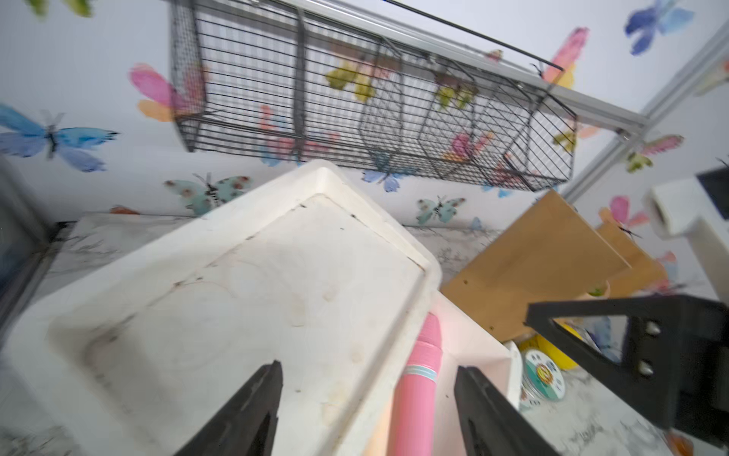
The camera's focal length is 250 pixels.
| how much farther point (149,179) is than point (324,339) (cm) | 24.4 |
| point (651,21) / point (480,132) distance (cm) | 31.4 |
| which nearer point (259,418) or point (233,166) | point (259,418) |
